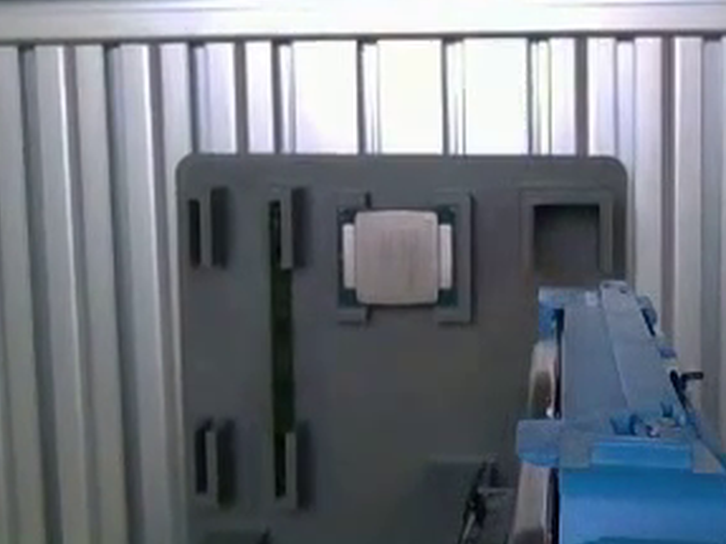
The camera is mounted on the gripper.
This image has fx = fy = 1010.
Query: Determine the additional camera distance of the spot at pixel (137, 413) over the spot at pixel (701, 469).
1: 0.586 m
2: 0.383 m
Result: 2
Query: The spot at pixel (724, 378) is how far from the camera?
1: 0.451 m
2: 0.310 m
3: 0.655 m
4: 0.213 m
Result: 1
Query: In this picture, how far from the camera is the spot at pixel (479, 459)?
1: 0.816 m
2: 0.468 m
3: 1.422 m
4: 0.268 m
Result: 2
